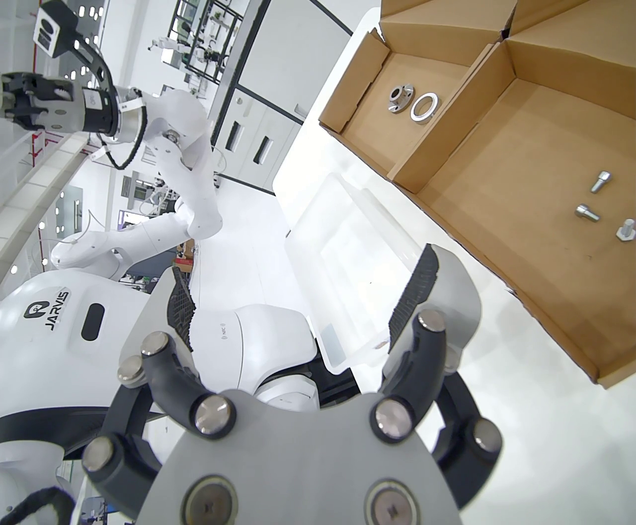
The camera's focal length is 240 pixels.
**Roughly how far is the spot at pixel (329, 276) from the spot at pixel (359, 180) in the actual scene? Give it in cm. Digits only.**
22.2

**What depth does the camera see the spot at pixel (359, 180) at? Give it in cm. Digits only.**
51.8

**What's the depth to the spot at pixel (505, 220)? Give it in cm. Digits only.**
27.9

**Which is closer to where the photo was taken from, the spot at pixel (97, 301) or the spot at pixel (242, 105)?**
spot at pixel (97, 301)

